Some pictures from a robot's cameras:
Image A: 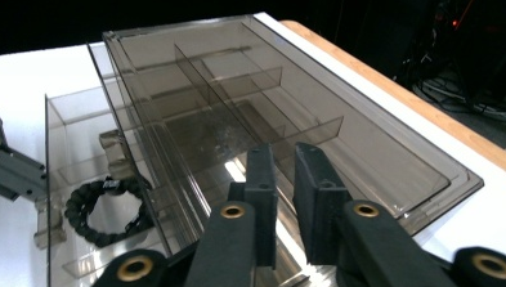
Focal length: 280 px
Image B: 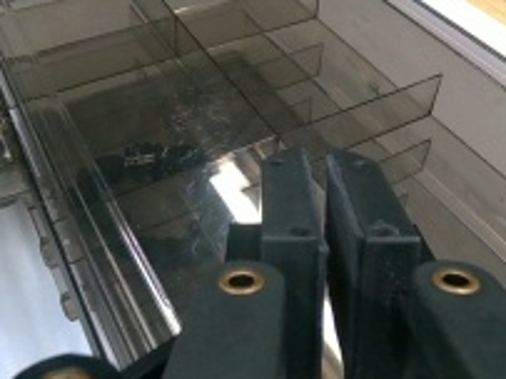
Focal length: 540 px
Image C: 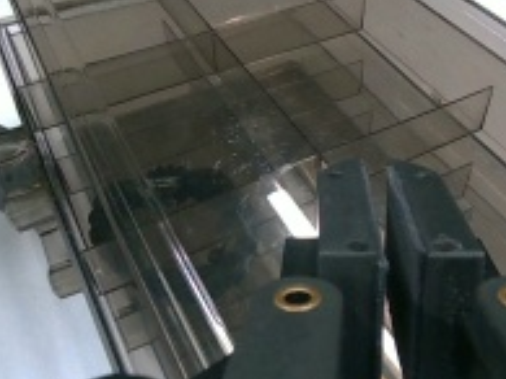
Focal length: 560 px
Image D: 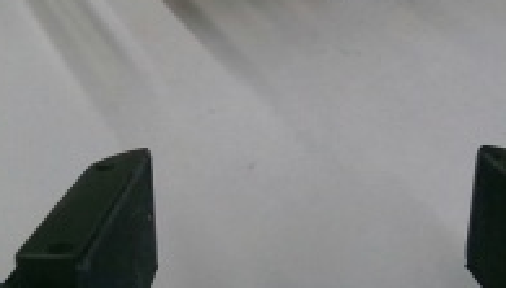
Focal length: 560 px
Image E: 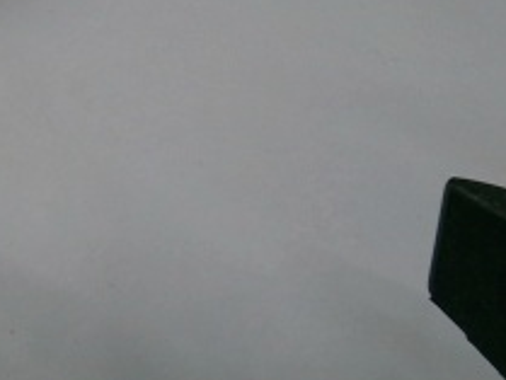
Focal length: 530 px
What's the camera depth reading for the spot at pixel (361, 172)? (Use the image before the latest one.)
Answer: The depth is 6.4 in.
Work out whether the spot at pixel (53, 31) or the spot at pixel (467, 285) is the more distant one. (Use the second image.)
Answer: The spot at pixel (53, 31), I'd say.
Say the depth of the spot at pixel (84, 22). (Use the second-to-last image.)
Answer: 8.0 in.
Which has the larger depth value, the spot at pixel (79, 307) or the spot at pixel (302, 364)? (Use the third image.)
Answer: The spot at pixel (79, 307) lies farther out.
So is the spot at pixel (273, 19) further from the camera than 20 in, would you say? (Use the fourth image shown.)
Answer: No.
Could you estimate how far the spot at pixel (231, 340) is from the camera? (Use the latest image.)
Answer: The camera is 5.2 in from the spot at pixel (231, 340).
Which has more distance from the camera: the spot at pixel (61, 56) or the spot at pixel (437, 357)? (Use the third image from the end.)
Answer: The spot at pixel (61, 56) is the farther one.
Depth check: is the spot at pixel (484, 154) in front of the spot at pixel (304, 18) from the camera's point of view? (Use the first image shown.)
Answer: Yes.
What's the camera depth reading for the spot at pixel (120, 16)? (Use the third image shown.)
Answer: Close to 10.1 in.
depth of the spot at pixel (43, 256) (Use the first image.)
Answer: 7.7 in or so.
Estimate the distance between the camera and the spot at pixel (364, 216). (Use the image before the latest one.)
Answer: About 6.0 in from the camera.
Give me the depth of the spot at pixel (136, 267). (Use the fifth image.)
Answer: It's roughly 5.5 in from the lens.
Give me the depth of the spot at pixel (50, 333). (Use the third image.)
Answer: 8.7 in or so.
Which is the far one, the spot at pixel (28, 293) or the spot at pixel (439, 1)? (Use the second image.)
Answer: I think the spot at pixel (439, 1).
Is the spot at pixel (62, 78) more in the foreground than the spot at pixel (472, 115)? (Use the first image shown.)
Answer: Yes.
